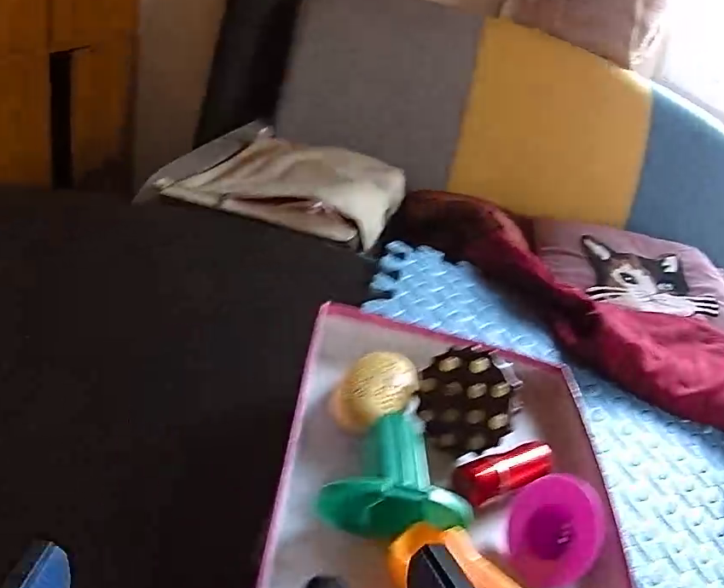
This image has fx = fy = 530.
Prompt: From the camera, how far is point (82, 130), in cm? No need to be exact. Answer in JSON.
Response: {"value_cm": 112}

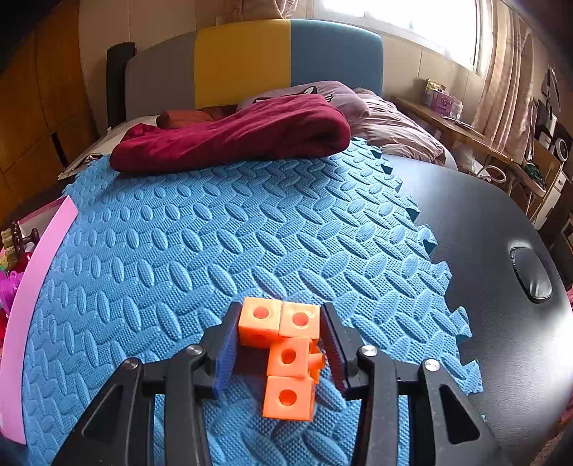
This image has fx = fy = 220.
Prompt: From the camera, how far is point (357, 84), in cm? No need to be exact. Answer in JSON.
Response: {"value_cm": 63}

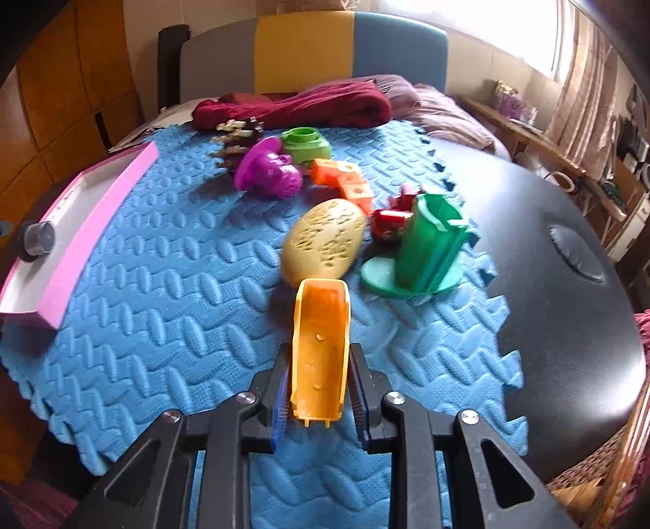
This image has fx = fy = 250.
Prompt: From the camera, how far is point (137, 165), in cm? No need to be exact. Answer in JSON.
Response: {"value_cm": 24}

